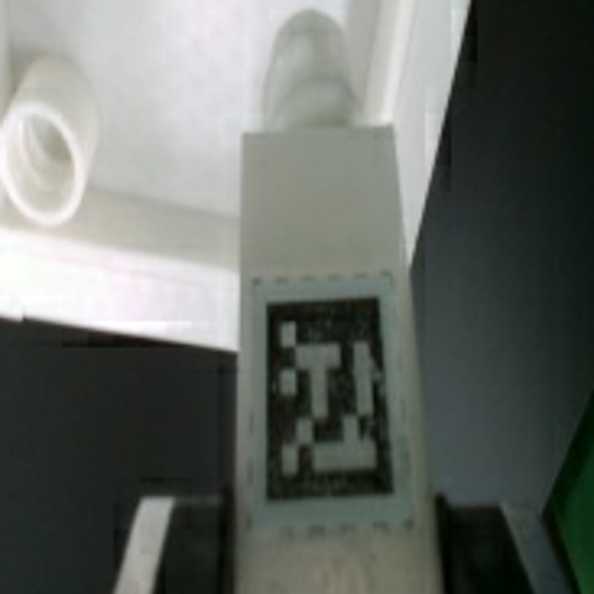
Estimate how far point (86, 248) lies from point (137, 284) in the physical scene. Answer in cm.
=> About 2 cm
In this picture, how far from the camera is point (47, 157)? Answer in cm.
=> About 22 cm
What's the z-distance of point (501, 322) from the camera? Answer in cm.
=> About 29 cm
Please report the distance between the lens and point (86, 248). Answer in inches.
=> About 9 in
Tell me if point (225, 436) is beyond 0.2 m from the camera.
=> Yes
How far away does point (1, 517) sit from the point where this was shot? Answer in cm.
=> About 32 cm
